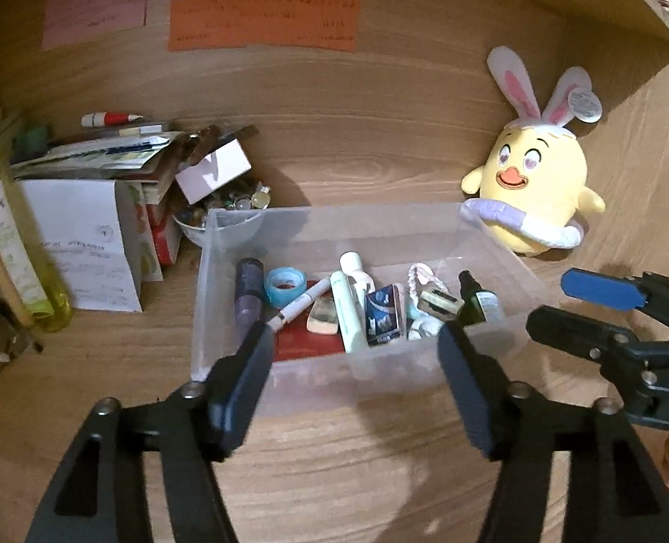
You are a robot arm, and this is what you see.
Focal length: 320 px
the blue tape roll seen at 284,284 or the dark blue box seen at 383,315 in front ... the dark blue box
the white carton seen at 217,171 or the pale green tube seen at 348,320 in front ... the pale green tube
the point at 561,123 or the point at 343,321 in front ... the point at 343,321
the point at 345,451 or the small bowl seen at 191,232 in front ... the point at 345,451
the point at 168,66 or the point at 606,214 in front ... the point at 168,66
